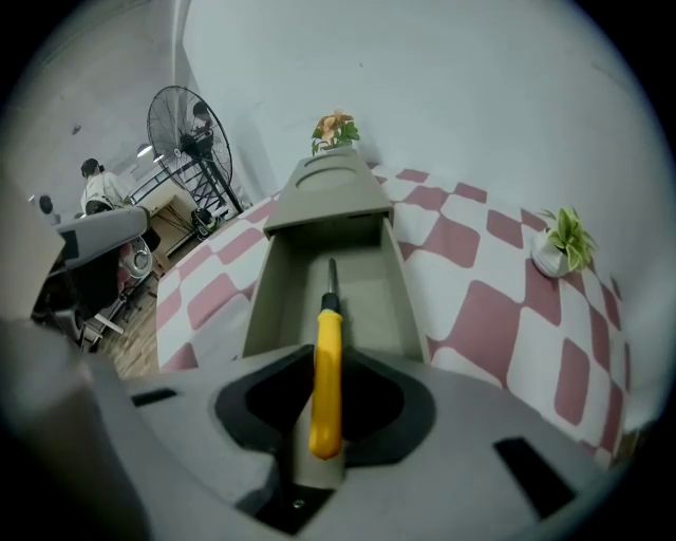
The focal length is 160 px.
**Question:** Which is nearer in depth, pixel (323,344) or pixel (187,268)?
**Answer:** Pixel (323,344)

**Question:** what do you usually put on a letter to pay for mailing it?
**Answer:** a postage stamp

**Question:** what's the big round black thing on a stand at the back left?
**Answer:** It's a large fan with a wire cage.

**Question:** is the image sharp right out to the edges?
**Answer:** No, the edges are blurry and fade into black corners from the wide lens.

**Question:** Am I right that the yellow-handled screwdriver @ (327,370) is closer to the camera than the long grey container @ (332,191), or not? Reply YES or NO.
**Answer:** YES

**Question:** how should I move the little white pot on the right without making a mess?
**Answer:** Grip it gently around the pot rather than the leaves, and keep it upright.

